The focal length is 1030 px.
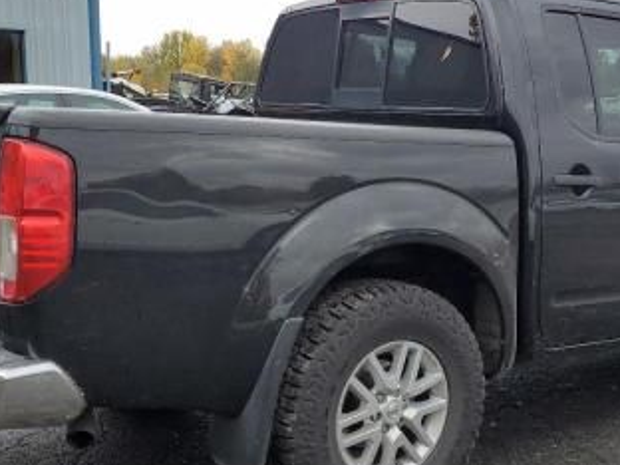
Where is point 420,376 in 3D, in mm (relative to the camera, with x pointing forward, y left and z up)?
(3507, -377, -493)

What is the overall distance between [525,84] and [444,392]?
1.21m

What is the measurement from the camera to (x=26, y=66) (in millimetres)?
18995

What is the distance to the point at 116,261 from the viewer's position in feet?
9.67

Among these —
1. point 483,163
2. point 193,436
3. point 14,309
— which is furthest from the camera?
point 193,436

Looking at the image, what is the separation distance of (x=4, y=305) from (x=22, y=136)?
1.55 ft

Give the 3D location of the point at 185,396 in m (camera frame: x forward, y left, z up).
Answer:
(3.12, 0.37, -0.49)

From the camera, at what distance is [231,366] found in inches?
123

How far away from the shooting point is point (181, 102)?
15.8 meters

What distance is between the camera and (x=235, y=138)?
10.1ft

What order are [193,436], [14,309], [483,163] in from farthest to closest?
[193,436] → [483,163] → [14,309]

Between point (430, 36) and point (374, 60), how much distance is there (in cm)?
37

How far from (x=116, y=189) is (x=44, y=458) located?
1.78 m

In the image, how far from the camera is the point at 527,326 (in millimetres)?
3869

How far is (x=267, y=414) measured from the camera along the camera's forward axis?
3.17 m

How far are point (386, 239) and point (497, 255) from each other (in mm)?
528

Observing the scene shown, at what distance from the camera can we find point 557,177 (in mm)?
3830

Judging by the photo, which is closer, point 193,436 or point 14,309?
point 14,309

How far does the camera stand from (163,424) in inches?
180

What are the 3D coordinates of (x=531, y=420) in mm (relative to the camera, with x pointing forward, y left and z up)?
(4723, -1031, -874)

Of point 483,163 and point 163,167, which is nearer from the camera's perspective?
point 163,167

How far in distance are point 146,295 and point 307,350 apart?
552mm

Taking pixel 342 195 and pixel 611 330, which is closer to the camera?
pixel 342 195
